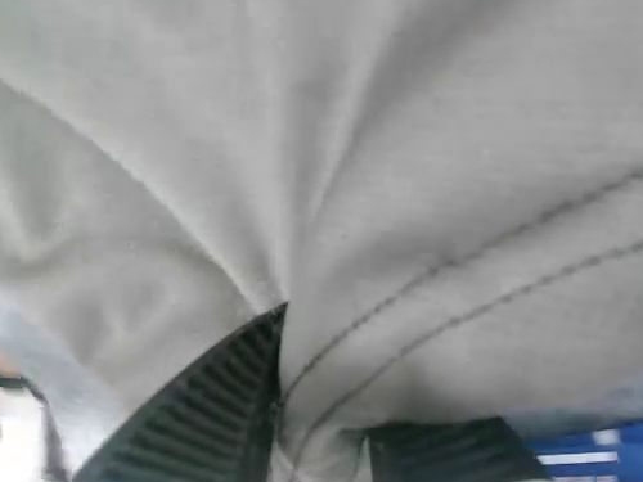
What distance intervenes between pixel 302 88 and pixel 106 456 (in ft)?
0.247

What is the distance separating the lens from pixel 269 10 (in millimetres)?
114

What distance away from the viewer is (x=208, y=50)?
0.124 metres

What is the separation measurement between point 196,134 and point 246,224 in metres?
0.024

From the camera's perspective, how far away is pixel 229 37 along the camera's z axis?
0.120 metres

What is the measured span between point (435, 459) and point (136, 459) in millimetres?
44

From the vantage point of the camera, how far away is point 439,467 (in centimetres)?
8.6

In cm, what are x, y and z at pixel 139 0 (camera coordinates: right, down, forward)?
(-3.7, -5.0, 12.2)

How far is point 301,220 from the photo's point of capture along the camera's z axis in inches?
5.29

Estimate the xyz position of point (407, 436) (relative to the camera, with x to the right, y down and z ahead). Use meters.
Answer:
(0.014, 0.032, 0.095)

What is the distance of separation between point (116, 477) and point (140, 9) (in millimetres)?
90

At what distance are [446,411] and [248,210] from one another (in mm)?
67

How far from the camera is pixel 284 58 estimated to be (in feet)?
0.386

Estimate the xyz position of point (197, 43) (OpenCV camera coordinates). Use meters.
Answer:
(-0.026, -0.042, 0.123)

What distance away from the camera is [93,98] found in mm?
136

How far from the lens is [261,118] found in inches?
4.99

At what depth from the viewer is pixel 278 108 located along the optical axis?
12.4 centimetres
